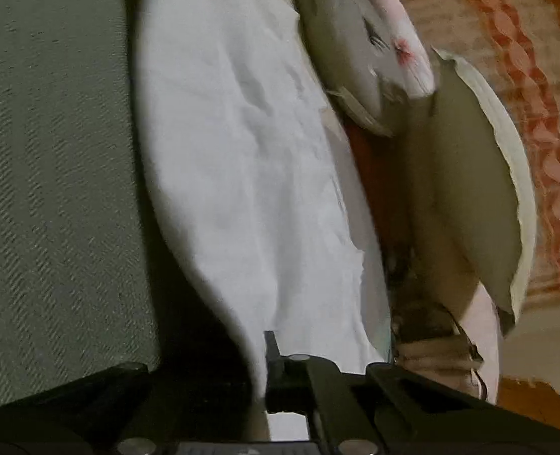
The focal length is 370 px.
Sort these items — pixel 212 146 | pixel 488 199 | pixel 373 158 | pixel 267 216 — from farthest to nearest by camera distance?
pixel 373 158 → pixel 488 199 → pixel 267 216 → pixel 212 146

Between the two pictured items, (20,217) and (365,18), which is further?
(365,18)

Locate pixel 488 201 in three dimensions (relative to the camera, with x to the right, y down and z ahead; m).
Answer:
(0.319, -0.044, 0.509)

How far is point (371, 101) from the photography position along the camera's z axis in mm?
498

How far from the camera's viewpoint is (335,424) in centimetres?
6.3

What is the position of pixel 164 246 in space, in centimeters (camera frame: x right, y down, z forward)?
(-3.8, 0.6, 11.9)

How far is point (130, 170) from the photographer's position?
11.2 centimetres

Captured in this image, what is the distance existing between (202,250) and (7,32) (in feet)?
0.296

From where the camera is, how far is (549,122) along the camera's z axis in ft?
6.238

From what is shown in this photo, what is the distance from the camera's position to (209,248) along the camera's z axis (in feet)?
0.383

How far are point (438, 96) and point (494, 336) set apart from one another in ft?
1.664

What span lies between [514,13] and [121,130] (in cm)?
289.8

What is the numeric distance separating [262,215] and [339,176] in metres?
0.255

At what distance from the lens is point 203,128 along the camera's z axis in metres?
0.134

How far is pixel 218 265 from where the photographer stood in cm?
11.7

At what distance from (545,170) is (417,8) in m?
1.380

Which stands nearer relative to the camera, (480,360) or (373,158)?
(480,360)

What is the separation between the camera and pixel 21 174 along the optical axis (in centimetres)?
7.4

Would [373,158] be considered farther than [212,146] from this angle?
Yes

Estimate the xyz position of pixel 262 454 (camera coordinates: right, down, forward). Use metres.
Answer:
(-0.002, 0.037, 0.054)

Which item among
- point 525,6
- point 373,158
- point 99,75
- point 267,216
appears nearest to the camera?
point 99,75

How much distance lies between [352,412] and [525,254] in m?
0.560

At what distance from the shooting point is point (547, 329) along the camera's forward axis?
195.3 centimetres
